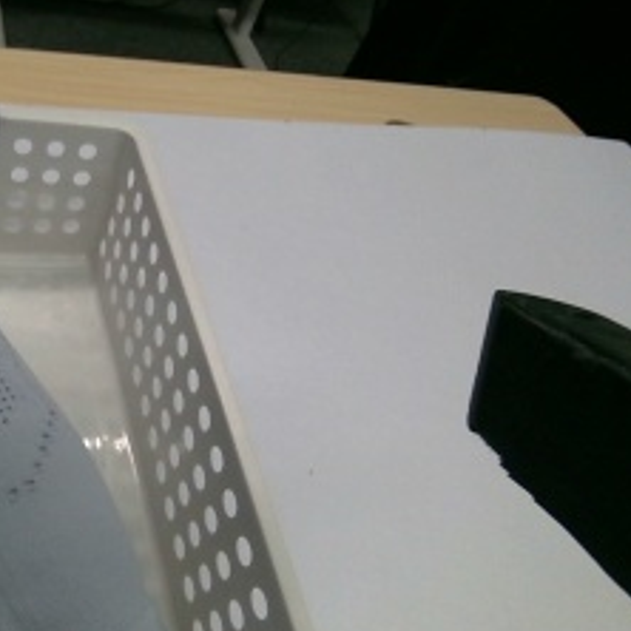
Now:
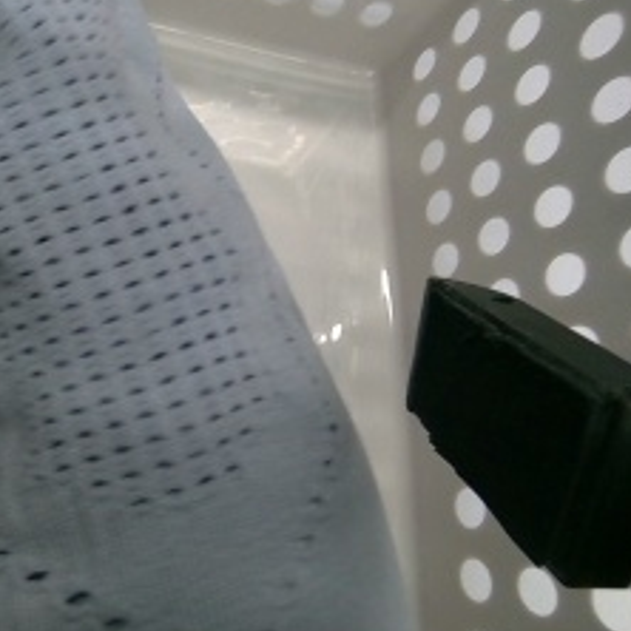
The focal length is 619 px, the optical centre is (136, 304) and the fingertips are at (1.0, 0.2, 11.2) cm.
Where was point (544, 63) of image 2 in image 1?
[154, 242]
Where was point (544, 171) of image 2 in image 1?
[165, 296]
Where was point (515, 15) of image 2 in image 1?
[136, 221]
